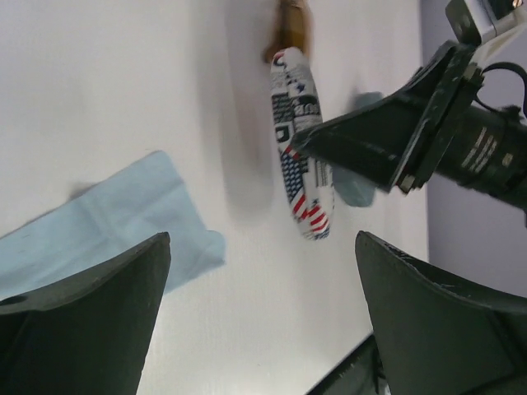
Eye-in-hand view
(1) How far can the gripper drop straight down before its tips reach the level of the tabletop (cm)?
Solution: Approximately 10.8 cm
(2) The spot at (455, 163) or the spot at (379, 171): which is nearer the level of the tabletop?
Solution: The spot at (379, 171)
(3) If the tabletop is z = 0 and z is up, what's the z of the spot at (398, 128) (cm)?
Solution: Approximately 13.4 cm
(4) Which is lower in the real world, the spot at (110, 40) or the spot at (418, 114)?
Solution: The spot at (110, 40)
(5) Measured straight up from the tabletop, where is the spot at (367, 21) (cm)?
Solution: Approximately 0.0 cm
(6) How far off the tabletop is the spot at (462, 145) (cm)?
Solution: Approximately 16.6 cm
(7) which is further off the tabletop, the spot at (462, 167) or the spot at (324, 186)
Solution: The spot at (462, 167)
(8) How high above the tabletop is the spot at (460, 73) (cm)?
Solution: Approximately 17.1 cm
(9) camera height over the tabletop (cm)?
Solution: Approximately 20.8 cm
